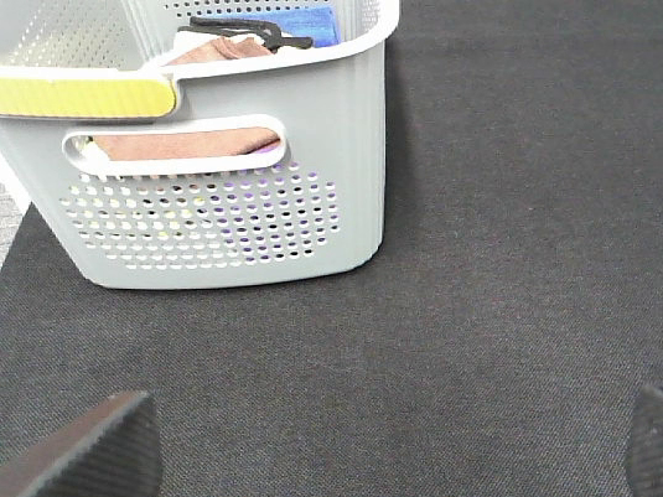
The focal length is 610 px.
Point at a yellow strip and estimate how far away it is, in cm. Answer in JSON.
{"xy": [81, 92], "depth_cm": 29.4}
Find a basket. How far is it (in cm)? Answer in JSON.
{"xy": [236, 186], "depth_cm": 35.7}
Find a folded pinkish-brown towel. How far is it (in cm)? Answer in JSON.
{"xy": [185, 143], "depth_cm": 33.9}
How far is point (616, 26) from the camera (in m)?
0.655
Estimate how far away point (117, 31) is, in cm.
52.6
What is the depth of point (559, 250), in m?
0.457
